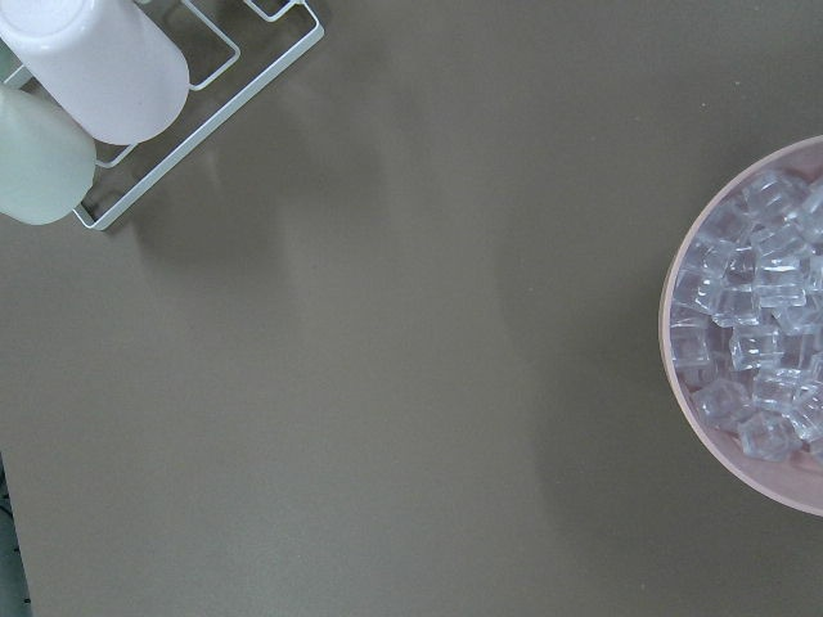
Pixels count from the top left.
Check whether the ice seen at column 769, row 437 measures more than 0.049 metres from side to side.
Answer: nope
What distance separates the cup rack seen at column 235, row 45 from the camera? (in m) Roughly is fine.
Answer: The picture puts the cup rack seen at column 235, row 45 at a depth of 0.42 metres.
